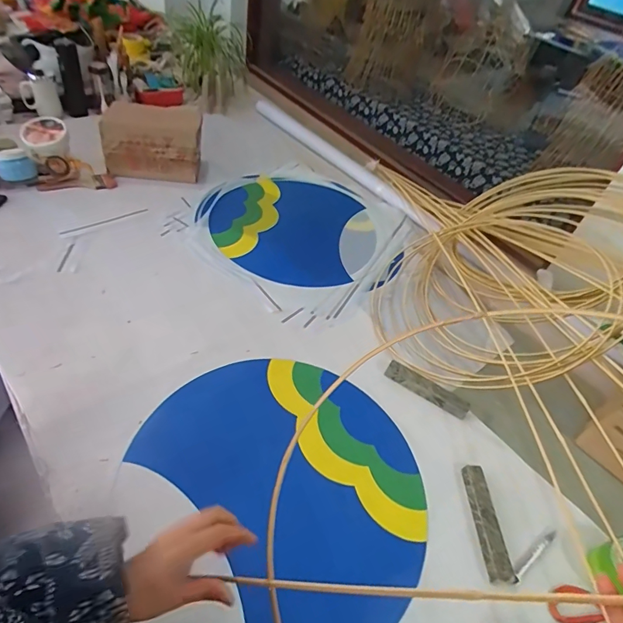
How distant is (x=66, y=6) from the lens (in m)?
1.544

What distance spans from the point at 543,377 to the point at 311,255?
74.6cm

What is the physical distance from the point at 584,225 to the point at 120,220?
1320mm

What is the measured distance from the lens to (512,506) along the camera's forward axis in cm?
73.0

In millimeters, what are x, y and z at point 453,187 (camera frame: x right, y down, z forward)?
(654, -571, 1915)

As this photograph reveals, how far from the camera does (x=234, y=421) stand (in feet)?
2.528

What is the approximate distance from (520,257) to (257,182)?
0.817 meters

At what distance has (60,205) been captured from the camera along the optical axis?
3.487 ft

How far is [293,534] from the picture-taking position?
65.5cm

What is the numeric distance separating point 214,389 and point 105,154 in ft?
2.547

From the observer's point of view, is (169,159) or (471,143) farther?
(471,143)

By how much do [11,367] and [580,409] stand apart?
1173mm

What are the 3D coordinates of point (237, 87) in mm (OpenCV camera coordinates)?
(-319, -963, 1785)

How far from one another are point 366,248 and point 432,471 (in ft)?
2.141

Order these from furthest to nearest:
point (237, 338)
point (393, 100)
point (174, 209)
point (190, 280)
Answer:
point (393, 100) → point (174, 209) → point (190, 280) → point (237, 338)

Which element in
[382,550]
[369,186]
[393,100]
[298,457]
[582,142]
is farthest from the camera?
[393,100]

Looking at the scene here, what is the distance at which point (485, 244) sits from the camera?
1.155 meters

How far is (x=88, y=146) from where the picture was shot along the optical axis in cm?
112.6

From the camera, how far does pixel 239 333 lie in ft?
2.912

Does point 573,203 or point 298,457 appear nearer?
point 298,457

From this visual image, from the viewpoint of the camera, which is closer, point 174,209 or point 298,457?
point 298,457

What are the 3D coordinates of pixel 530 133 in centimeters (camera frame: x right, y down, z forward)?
(106.7, -86.8, 202.7)

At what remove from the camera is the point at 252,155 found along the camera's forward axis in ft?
5.125
